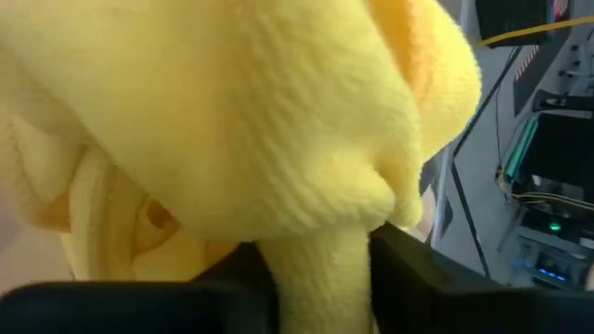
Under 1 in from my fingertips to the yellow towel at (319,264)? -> No.
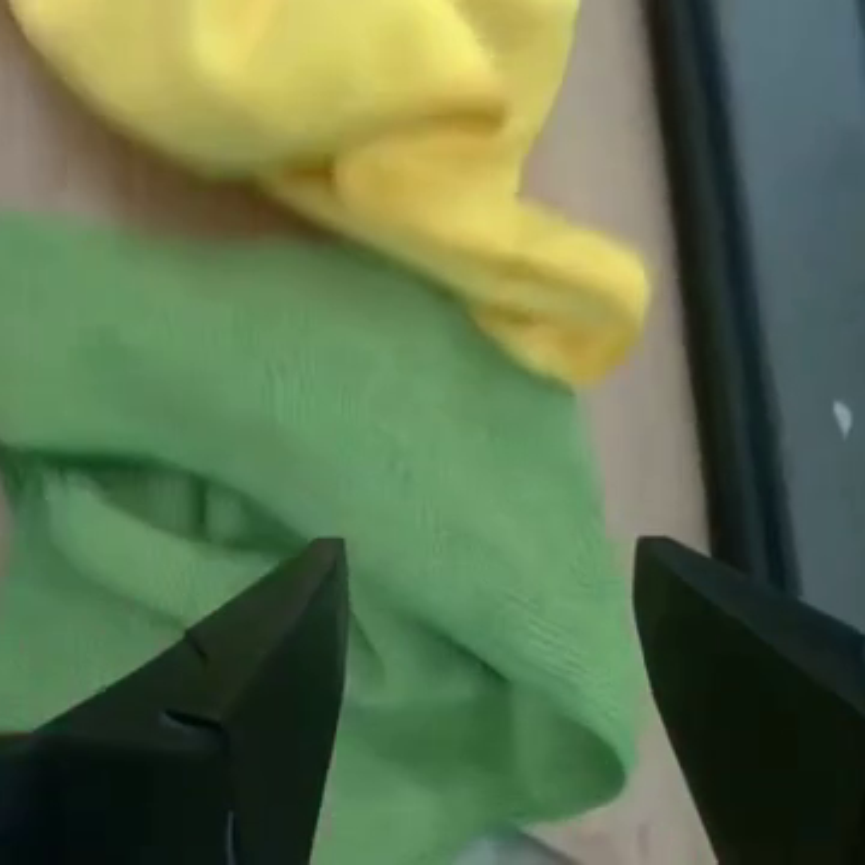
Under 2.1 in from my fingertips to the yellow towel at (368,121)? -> No.
